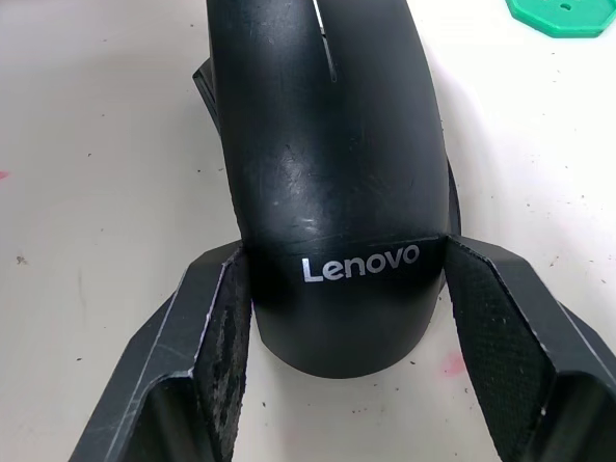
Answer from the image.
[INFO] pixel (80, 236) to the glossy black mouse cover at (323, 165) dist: 8 cm.
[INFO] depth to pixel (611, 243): 12 cm.
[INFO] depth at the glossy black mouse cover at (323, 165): 9 cm.
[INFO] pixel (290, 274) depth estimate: 9 cm.
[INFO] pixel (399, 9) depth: 11 cm.
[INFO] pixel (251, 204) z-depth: 9 cm.
